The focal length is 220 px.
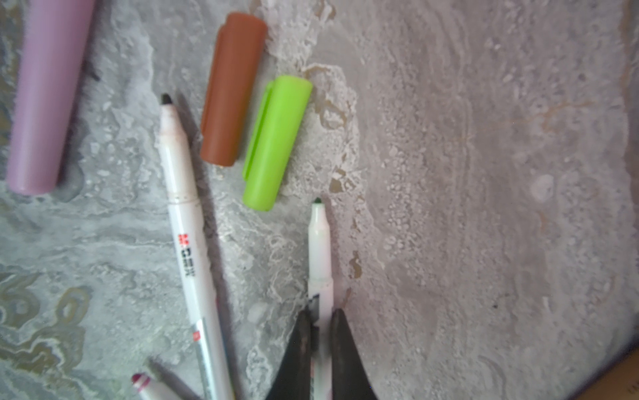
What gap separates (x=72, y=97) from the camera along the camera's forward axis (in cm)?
7.1

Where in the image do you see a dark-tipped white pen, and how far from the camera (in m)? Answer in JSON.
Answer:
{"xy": [188, 243], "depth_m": 0.077}

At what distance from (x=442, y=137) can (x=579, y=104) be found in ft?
0.179

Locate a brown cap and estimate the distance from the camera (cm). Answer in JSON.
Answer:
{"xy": [232, 90], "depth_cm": 6.8}

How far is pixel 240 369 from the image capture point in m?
0.101

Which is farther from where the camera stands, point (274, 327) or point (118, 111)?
point (274, 327)

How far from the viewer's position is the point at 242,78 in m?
0.068

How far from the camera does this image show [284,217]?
87 mm

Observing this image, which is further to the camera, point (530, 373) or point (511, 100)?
point (530, 373)

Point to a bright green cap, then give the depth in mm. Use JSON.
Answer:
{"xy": [276, 141], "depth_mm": 72}

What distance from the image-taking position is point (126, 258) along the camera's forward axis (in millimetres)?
87

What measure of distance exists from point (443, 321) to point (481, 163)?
2.65 inches

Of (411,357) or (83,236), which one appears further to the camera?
(411,357)

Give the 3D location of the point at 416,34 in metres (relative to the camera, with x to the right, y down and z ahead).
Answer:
(0.033, -0.052, 0.077)

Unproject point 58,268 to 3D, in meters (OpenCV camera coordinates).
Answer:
(-0.100, 0.026, 0.086)

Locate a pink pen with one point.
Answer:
[48, 94]

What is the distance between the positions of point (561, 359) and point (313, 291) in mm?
133

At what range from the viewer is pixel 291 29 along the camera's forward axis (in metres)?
0.074

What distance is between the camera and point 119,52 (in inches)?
2.84

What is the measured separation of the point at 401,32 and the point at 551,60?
0.057 meters

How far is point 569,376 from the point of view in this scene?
115 millimetres
